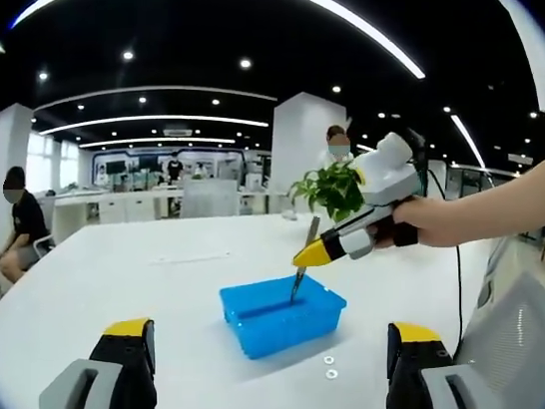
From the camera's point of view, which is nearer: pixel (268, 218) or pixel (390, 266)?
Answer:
Pixel (390, 266).
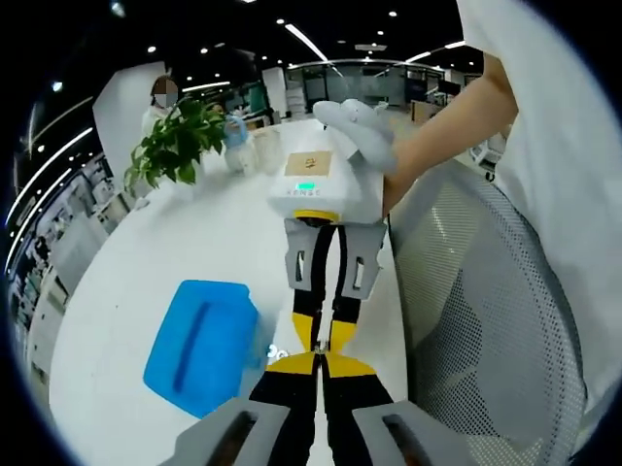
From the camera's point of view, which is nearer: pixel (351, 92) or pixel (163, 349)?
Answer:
Pixel (163, 349).
